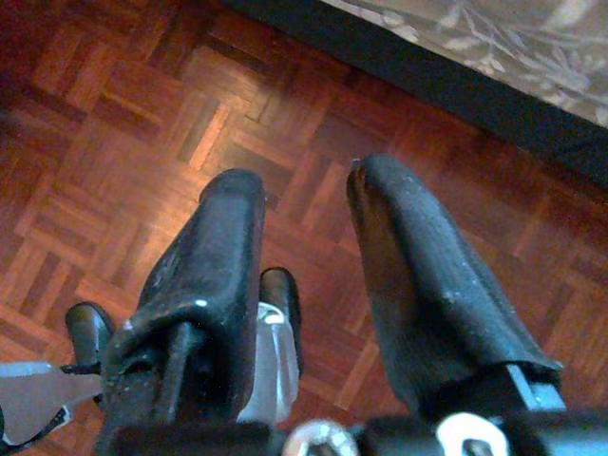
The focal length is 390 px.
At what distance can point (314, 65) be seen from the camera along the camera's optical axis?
0.674m

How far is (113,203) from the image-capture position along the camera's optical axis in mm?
681

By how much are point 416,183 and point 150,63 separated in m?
0.727

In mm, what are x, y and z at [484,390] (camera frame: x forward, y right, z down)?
(67, 32, 29)

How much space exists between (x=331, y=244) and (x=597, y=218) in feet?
1.566

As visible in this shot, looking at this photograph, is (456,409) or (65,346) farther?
(65,346)

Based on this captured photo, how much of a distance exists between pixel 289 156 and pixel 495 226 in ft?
1.282

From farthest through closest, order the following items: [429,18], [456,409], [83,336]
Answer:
[83,336] → [429,18] → [456,409]

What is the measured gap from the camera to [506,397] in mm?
63

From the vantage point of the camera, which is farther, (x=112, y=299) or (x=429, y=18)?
(x=112, y=299)

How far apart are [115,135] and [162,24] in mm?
215

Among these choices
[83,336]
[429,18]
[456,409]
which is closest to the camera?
[456,409]

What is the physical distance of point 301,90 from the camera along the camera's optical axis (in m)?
0.675

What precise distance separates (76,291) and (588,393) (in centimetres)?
93.8

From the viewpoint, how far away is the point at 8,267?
27.03 inches

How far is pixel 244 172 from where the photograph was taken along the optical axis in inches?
3.31

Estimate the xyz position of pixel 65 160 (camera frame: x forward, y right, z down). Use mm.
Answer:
(684, -429, -114)

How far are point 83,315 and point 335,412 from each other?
1.549 ft

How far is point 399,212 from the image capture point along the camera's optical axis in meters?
0.068

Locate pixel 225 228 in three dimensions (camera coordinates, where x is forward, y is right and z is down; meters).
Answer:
(0.066, -0.013, 0.001)

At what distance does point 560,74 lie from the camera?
0.428 meters

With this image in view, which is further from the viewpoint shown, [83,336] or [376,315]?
[83,336]

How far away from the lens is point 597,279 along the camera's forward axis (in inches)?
26.66
